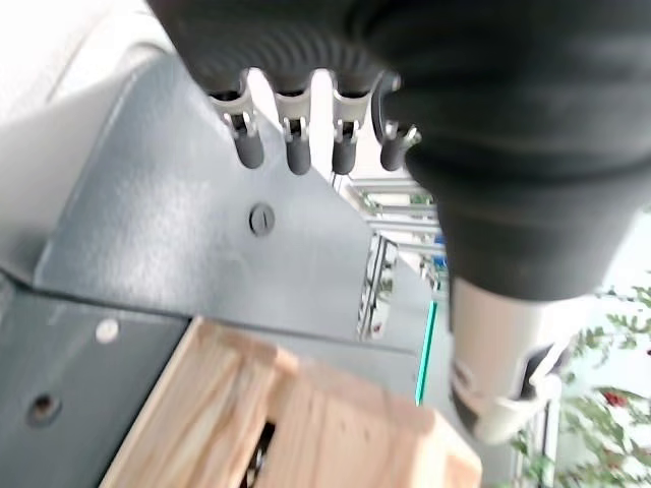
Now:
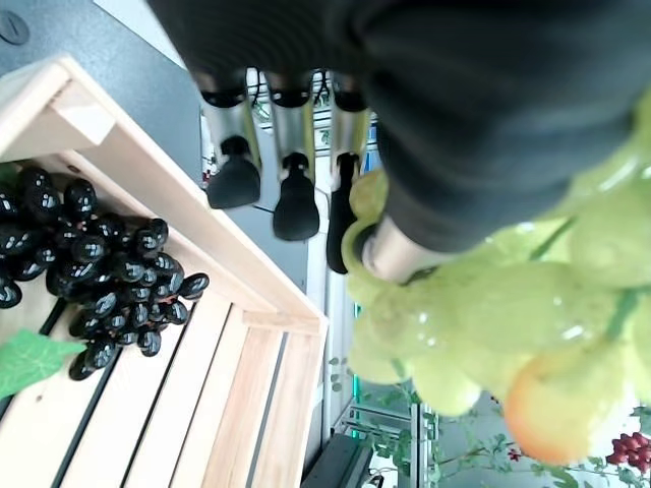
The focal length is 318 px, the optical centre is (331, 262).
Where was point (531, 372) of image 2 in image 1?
out of view
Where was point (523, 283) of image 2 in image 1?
out of view
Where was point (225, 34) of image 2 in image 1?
on the gripper
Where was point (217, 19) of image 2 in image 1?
on the gripper
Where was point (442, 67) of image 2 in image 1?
on the gripper
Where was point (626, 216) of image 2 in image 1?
out of view
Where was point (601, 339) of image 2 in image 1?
out of view
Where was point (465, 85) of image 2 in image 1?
on the gripper
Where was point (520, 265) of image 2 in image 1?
out of view
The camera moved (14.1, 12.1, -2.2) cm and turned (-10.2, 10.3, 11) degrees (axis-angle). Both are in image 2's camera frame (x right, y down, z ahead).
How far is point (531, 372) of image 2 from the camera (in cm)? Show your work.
Match in image 1: out of view, so can't triangulate
Depth ≈ 8.7 cm
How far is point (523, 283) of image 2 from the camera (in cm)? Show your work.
Match in image 1: out of view, so can't triangulate
Depth ≈ 9.1 cm
